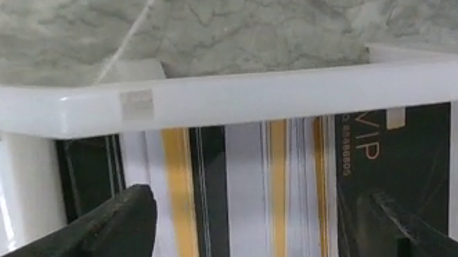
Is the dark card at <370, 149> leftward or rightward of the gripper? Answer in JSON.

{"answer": "right"}

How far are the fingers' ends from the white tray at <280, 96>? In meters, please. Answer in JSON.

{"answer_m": 0.036}

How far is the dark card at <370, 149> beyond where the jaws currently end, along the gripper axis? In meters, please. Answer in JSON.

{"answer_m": 0.036}

